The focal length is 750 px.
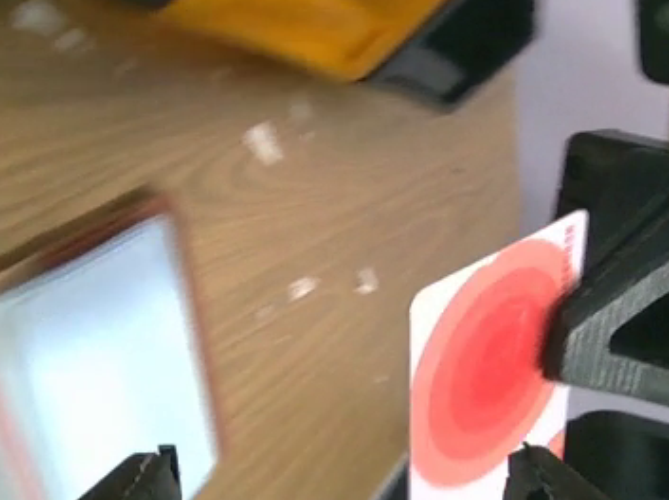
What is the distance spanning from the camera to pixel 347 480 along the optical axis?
38.5 cm

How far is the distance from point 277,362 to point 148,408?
9.0 centimetres

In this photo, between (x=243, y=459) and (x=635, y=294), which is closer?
(x=635, y=294)

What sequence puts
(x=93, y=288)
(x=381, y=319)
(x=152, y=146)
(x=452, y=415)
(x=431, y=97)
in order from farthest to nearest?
(x=381, y=319)
(x=431, y=97)
(x=152, y=146)
(x=93, y=288)
(x=452, y=415)

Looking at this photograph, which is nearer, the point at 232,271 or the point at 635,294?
the point at 635,294

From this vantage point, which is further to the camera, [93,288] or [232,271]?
[232,271]

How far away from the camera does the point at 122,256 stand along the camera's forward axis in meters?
0.217

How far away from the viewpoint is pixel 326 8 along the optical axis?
0.822 ft

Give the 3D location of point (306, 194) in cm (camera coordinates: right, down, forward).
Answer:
(-1.3, -2.5, 33.3)

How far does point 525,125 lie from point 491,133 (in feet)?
0.399

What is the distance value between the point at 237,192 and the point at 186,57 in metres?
0.056

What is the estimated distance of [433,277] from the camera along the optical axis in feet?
1.599

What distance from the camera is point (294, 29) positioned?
9.70 inches

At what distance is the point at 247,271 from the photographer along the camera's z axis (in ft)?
0.964

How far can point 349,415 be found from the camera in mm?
383

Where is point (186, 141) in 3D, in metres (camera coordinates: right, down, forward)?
(-0.051, -0.038, 0.256)

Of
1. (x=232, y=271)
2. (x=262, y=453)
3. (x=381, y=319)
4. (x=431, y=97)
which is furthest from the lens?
(x=381, y=319)

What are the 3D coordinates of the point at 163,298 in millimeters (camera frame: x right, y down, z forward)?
(-54, 15, 236)

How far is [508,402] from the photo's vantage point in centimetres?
16.4

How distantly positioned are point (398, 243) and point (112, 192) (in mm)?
233

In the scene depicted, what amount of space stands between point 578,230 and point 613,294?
0.054ft

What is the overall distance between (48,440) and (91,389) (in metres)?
0.019

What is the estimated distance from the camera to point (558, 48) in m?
0.673
